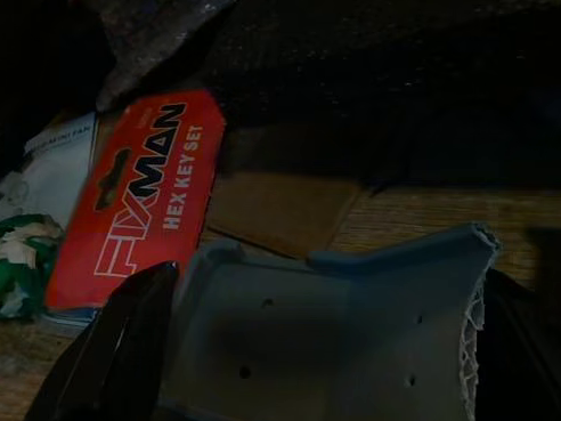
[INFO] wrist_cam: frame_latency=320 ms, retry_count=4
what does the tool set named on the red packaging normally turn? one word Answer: screws
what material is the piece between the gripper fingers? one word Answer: cardboard
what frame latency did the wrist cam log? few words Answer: 320 ms
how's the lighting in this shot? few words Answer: very dim, dark shadows
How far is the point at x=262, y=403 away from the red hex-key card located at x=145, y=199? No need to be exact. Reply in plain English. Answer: Approximately 9 cm.
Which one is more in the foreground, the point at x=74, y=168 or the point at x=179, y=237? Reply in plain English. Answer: The point at x=179, y=237 is closer.
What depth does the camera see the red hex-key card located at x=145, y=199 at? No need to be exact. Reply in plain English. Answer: The red hex-key card located at x=145, y=199 sits about 17 cm away.
